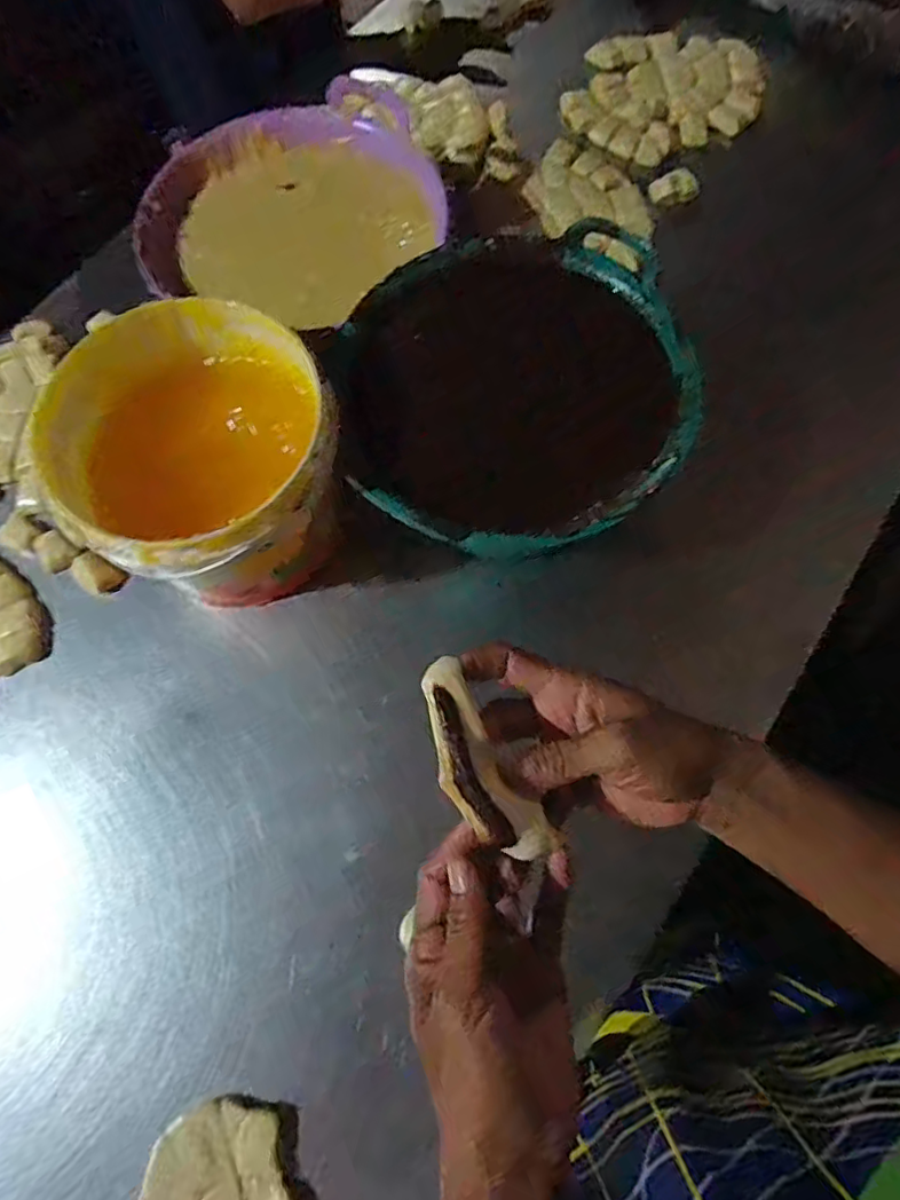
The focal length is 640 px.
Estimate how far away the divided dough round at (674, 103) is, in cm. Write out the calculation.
Edges: (559, 102), (763, 102)
True span ≈ 24.8 cm
Span in the image = 763 - 559 = 204 px
Depth = focal length × true span / span in the image = 640 × 24.8 / 204 = 77.8 cm
